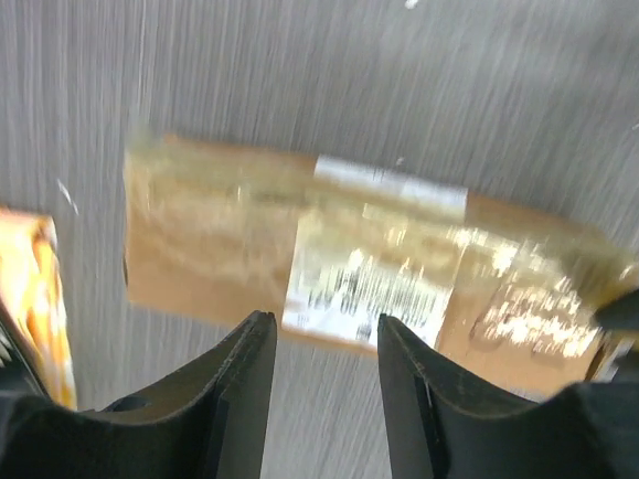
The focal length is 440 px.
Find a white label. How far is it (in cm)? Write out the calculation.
Position in the image: (405, 187)
Opposite edges: (317, 163), (464, 203)
Size in the image = sqrt((464 - 317)**2 + (203 - 163)**2) = 152 px
Real size ~ 7.5 cm
Depth = focal length * real size / size in the image = 440 * 7.5 / 152 = 21.7 cm
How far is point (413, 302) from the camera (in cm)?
20.4
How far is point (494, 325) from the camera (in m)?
0.201
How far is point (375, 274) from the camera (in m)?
0.202
